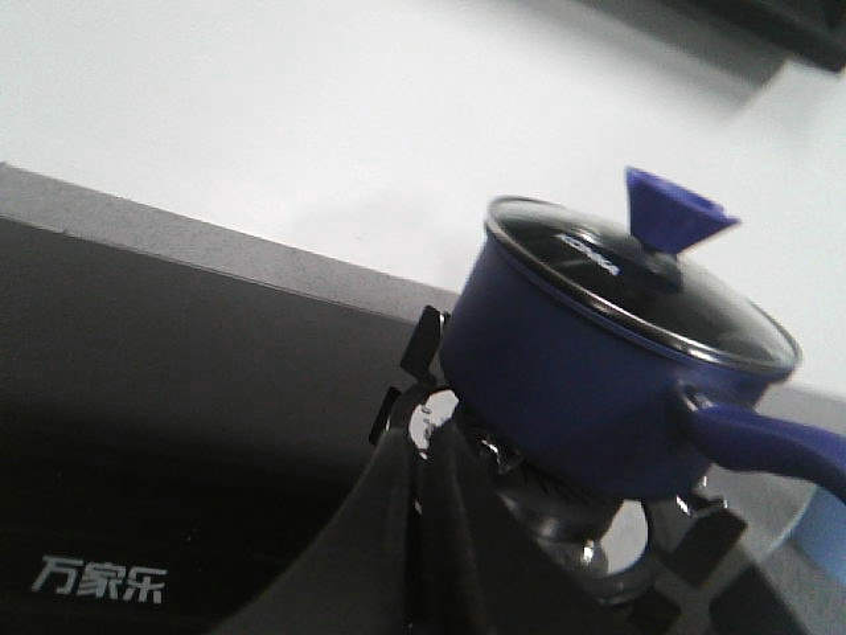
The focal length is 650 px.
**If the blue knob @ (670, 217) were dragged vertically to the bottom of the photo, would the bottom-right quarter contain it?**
yes

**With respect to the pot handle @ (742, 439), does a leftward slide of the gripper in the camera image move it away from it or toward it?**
away from it

